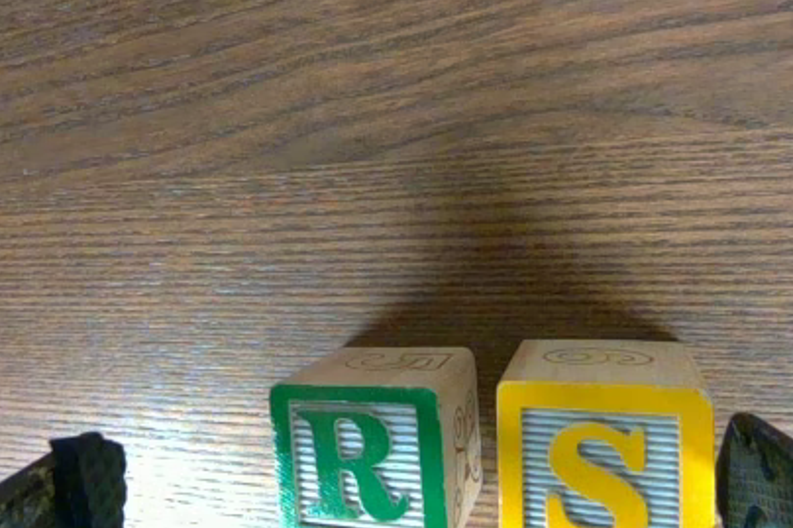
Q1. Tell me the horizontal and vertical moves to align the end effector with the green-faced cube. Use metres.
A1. 0.003 left, 0.003 up

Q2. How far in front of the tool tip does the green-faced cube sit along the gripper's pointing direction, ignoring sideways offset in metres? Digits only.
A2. 0.010

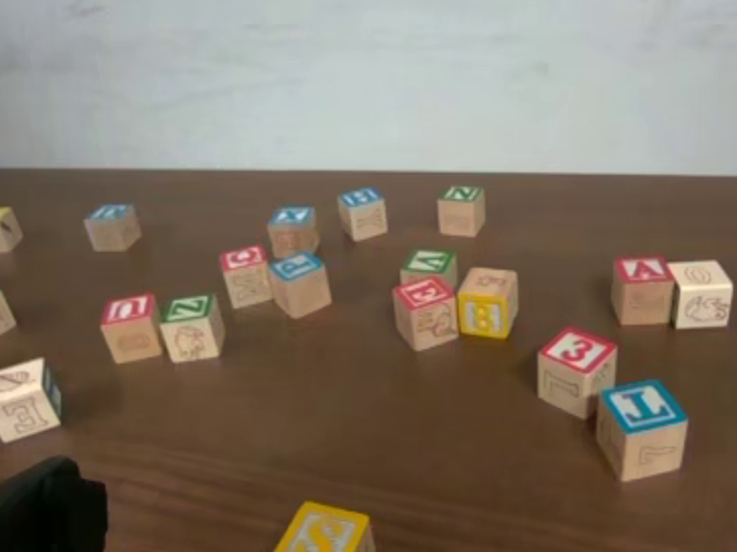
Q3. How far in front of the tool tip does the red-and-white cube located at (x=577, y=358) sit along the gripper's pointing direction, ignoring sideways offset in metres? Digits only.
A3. 0.214

